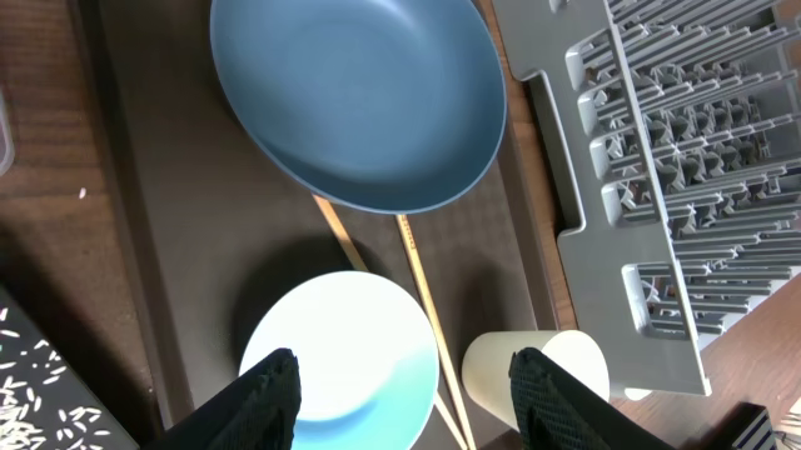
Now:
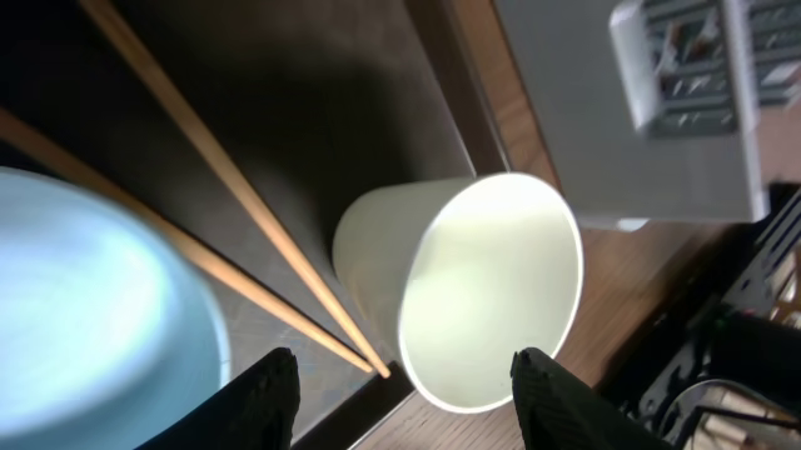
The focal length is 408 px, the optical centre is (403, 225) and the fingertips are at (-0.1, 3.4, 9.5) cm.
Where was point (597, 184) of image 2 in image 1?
[613, 360]
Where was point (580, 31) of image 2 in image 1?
[605, 271]
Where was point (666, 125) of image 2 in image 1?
[653, 330]
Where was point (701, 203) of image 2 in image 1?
[675, 378]
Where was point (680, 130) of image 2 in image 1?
[661, 335]
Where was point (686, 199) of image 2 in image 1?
[666, 374]
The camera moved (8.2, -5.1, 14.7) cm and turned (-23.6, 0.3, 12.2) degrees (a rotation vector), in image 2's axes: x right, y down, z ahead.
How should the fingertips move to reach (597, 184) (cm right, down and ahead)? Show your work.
Same point in image 1: (613, 360)
Lens distortion: too large to triangulate
Depth by eye ≈ 23.2 cm
Right of the camera = (x - centre x) · depth / focal length = (597 - 403) · 23.2 / 408 = 11.0 cm
Down from the camera = (y - centre y) · depth / focal length = (184 - 225) · 23.2 / 408 = -2.3 cm
Offset = (right, down, depth) - fingertips = (11.0, -2.3, 23.2) - (-0.1, 3.4, 9.5) = (11.1, -5.7, 13.7) cm
Between the fingers? no
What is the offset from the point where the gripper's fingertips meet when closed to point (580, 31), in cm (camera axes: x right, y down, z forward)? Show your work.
Same point in image 1: (605, 271)
Lens distortion: small
Corrected for the turn = (605, 271) rotated by (23.6, -0.3, -12.2) degrees = (602, 53)
Disparity in x = 602 - 580 = 22 px
Pixels from centre = 602 - 403 = 199 px
Depth = (focal length · move right - pixels from centre · move ahead) / disparity = (408 · 8.2 - 199 · 14.7) / 22 = (3345.6 - 2925.3) / 22 = 420.3 / 22 = 19.1 cm
Right of the camera = (x - centre x) · depth / focal length = (580 - 403) · 19.1 / 408 = 8.3 cm
Down from the camera = (y - centre y) · depth / focal length = (31 - 225) · 19.1 / 408 = -9.1 cm
Offset = (right, down, depth) - fingertips = (8.3, -9.1, 19.1) - (-0.1, 3.4, 9.5) = (8.4, -12.5, 9.6) cm
Between the fingers? no
